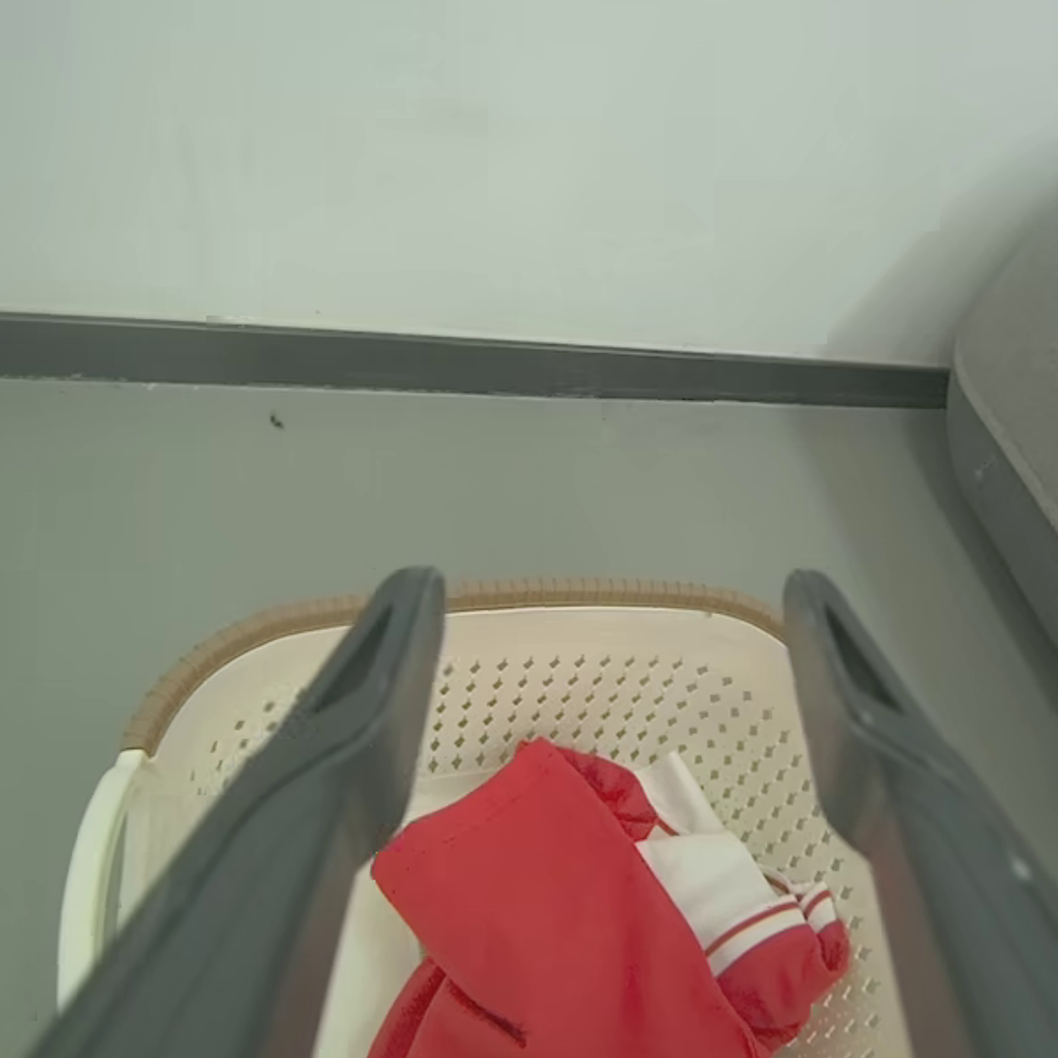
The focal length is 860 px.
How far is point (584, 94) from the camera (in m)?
0.48
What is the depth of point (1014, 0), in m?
0.49
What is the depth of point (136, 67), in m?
0.42
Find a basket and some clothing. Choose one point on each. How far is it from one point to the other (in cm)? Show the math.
Basket: at (637, 670), depth ≈ 42.0 cm
Clothing: at (628, 965), depth ≈ 35.8 cm
Offset across the image ≈ 11.7 cm
Depth offset = 42.0 - 35.8 = 6.2 cm
Straight-line distance = sqrt(offset across the image^2 + depth offset^2) = sqrt(11.7^2 + 6.2^2) = 13.2 cm
